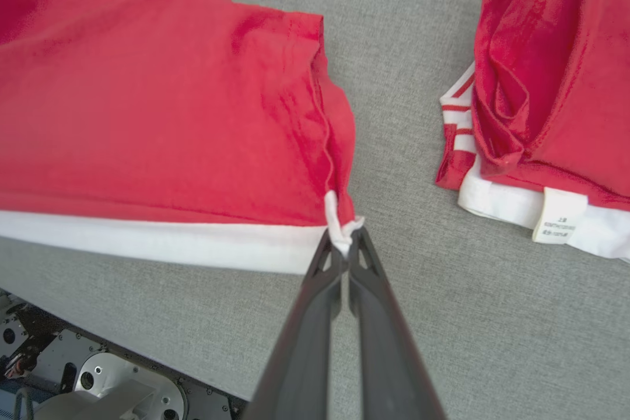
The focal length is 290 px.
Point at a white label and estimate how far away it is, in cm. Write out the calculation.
Location: (558, 216)
Edges: (553, 243), (567, 191)
Size in pixels = √((567 − 553)² + (243 − 191)²) = 54 px
Real size ≈ 3.0 cm
Depth = focal length × real size / size in pixels = 290 × 3.0 / 54 = 16.1 cm
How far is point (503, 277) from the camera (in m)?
0.177
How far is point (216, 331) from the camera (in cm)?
18.9
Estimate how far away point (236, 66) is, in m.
0.181
